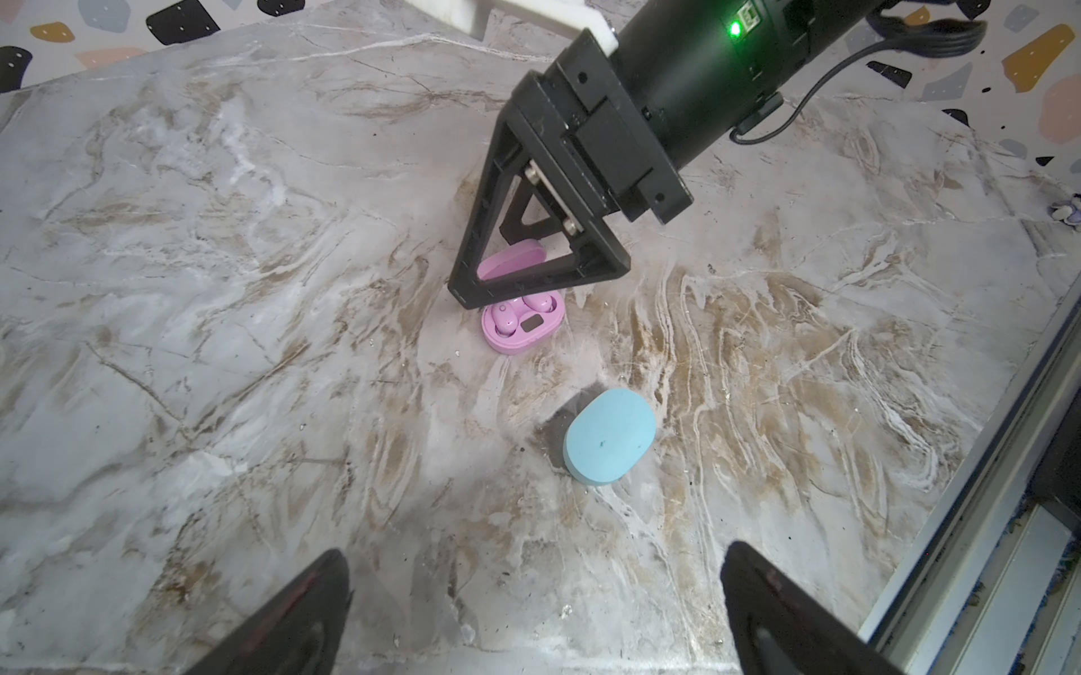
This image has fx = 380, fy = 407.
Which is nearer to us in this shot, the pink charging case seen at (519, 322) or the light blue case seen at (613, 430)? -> the light blue case
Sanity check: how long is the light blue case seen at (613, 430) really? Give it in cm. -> about 6.1cm
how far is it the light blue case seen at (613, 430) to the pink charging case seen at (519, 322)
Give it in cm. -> about 8.9cm
